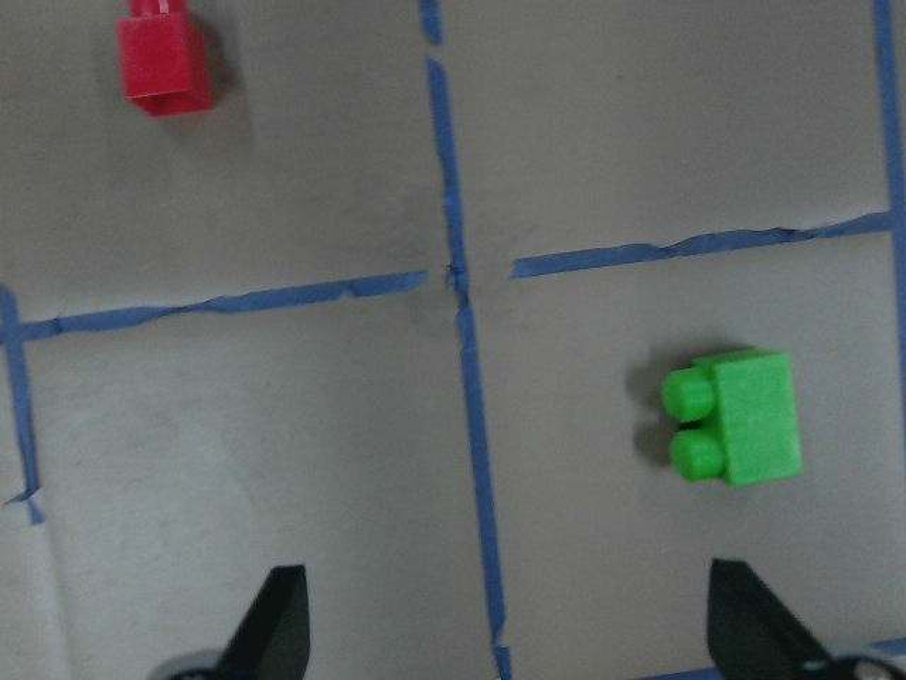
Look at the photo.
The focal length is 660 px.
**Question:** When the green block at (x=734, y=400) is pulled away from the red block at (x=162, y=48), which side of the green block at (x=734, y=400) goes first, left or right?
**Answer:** right

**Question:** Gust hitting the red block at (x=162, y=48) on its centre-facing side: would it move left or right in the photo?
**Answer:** left

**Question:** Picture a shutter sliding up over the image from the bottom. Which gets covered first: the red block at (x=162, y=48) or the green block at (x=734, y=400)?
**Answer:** the green block

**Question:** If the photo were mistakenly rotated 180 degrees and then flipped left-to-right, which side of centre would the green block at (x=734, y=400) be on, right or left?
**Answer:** right

